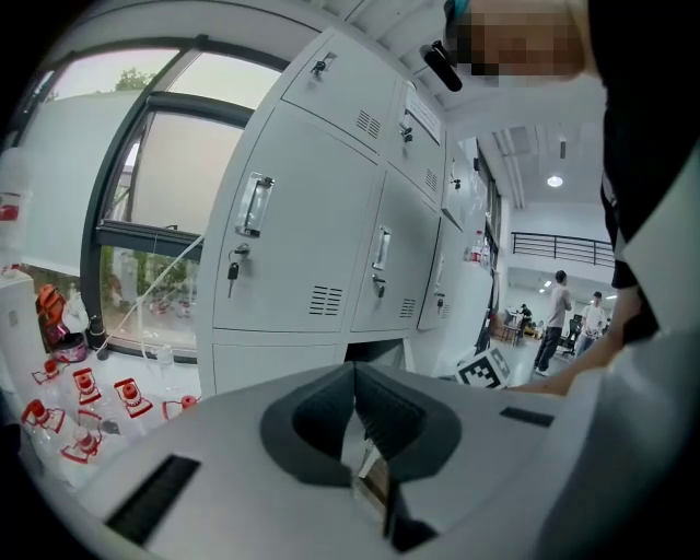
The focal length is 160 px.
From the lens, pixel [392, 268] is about 0.438 metres away.
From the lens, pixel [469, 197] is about 0.697 metres away.
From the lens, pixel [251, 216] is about 0.240 metres away.
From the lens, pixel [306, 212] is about 0.292 metres away.
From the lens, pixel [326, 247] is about 0.326 metres away.
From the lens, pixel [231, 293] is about 0.241 metres away.
